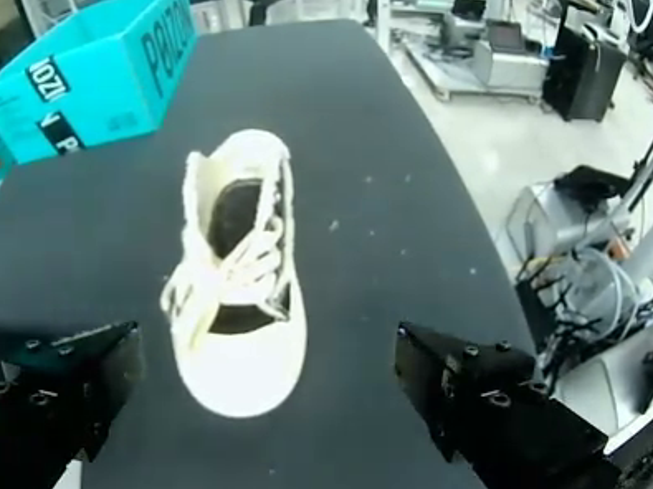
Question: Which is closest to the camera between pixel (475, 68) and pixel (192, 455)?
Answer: Pixel (192, 455)

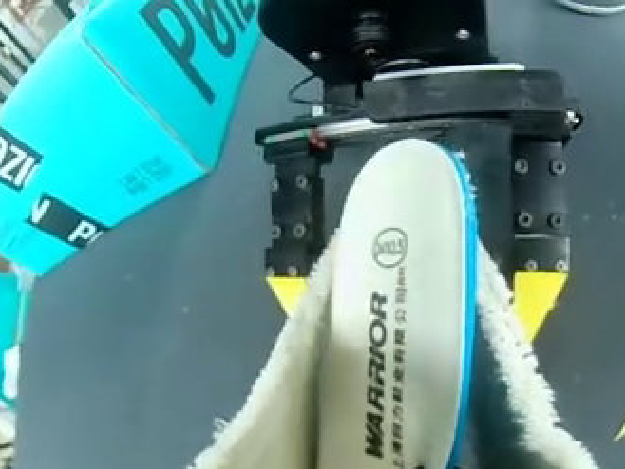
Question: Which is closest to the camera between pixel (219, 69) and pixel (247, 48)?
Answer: Pixel (219, 69)

